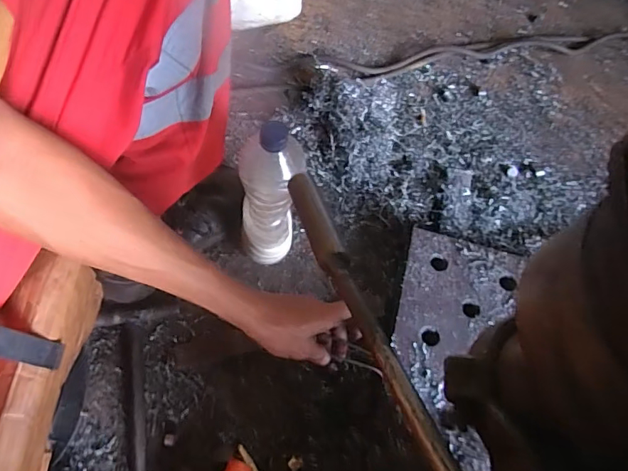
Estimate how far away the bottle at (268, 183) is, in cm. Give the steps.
Endpoints: (272, 120), (272, 265)
Physical size ≈ 19.7 cm
Size in pixels = 265 − 120 = 145 px
Focal length ≈ 470 px
Depth = focal length × physical size ÷ size in pixels = 470 × 19.7 ÷ 145 = 63.9 cm
